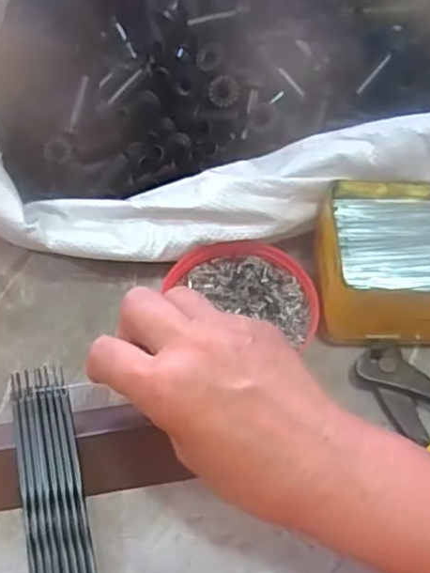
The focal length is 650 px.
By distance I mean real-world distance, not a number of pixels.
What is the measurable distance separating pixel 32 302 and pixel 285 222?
0.540ft

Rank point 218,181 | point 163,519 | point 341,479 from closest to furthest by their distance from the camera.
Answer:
point 341,479 < point 163,519 < point 218,181

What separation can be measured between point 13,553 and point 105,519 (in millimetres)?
52

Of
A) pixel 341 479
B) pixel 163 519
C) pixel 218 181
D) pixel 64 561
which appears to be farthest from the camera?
pixel 218 181

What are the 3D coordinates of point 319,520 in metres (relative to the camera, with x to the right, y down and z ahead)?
(0.043, 0.096, 0.260)

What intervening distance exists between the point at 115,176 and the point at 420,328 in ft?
0.674

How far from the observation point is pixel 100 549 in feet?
1.080

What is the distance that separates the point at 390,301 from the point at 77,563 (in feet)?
0.725

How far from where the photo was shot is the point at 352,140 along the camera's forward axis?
384 millimetres

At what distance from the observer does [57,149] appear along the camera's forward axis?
422mm

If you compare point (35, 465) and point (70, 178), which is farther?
point (70, 178)

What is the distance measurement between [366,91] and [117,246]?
0.557ft

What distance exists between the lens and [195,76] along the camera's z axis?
42.0 cm

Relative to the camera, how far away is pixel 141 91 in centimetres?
43.2

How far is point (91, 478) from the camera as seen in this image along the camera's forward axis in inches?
13.11

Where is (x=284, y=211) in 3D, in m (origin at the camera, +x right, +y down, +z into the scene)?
(0.040, -0.042, 0.395)

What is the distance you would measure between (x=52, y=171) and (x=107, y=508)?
216mm

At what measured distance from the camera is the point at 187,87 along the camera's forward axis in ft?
1.384

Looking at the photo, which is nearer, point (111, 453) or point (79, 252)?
point (111, 453)

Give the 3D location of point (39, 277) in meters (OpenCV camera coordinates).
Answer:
(-0.114, -0.006, 0.418)

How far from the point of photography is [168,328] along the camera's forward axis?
11.33 inches

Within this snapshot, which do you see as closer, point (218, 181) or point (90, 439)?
point (90, 439)

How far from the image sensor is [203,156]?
1.329ft
